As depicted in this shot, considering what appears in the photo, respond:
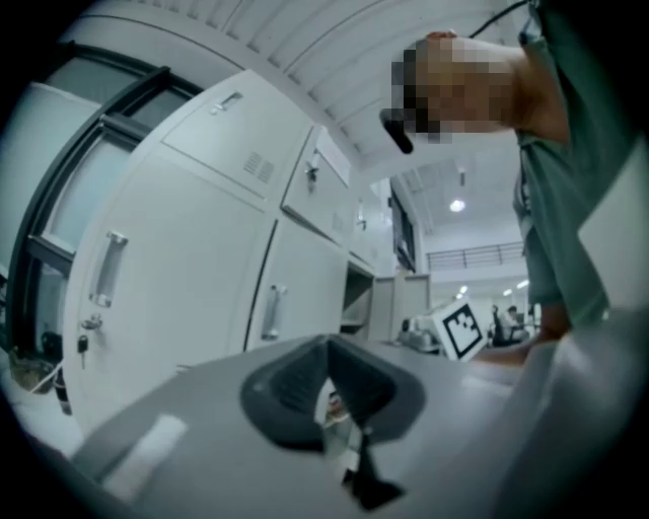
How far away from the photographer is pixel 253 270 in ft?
0.922

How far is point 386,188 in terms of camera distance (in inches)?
100.09

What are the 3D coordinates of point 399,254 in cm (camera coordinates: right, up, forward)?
(185.2, 12.0, 367.8)

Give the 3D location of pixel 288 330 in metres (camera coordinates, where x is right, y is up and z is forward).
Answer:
(-0.081, -0.153, 0.305)

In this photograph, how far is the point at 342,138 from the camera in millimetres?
1312

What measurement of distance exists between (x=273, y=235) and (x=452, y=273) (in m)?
6.836

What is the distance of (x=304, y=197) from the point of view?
0.383 meters

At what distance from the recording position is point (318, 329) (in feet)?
1.256

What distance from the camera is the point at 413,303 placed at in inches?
21.43

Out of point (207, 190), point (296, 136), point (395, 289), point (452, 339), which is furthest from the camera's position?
point (395, 289)

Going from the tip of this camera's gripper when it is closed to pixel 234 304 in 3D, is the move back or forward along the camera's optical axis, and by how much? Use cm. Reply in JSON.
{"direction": "forward", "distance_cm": 13.7}

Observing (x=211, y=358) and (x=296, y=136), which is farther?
(x=296, y=136)

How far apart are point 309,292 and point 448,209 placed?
6930 mm

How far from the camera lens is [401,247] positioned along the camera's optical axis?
11.814 ft

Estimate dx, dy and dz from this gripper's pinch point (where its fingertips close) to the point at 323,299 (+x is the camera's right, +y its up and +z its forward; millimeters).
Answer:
(-14, -56, 300)

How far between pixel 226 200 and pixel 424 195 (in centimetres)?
574.1

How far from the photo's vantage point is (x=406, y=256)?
4018 mm

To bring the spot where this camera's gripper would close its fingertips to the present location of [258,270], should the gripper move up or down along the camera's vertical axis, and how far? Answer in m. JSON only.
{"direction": "up", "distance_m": 0.032}

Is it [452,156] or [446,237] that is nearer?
[452,156]

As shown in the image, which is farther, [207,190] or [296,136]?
[296,136]

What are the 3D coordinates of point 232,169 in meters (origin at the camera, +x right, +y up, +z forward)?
(-0.193, 0.187, 0.261)

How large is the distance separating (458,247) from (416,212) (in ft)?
7.808

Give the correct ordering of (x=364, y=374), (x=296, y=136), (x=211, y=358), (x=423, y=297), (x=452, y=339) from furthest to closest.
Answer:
(x=423, y=297)
(x=296, y=136)
(x=211, y=358)
(x=452, y=339)
(x=364, y=374)

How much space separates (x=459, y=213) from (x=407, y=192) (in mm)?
2962

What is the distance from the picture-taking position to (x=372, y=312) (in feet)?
2.131

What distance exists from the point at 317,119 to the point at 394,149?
2.718 ft

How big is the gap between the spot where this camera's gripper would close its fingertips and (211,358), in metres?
0.252
